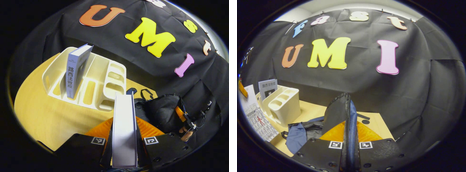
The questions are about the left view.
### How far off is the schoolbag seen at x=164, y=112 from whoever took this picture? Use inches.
13.3 in

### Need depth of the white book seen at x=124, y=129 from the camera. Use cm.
9.4 cm

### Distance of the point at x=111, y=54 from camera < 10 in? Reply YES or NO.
NO

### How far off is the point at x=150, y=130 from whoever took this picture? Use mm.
79 mm

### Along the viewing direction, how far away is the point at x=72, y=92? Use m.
0.281 m

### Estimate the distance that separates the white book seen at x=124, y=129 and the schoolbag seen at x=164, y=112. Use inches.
14.7 in

